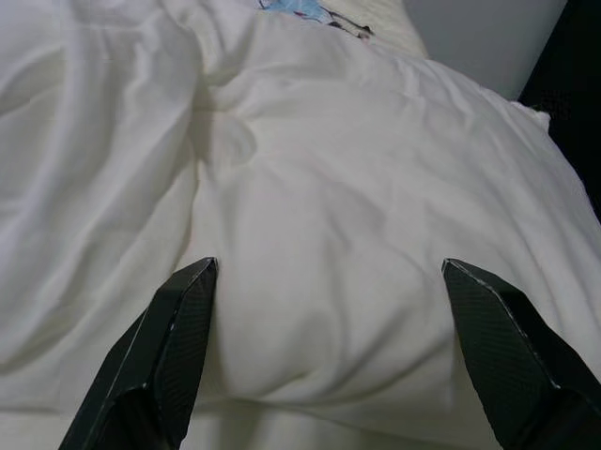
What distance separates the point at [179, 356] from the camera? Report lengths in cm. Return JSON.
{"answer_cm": 8.0}
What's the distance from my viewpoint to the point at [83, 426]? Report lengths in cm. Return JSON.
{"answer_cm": 6.2}
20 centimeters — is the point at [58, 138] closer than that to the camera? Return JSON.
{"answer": true}
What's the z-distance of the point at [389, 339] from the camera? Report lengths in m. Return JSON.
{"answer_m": 0.107}
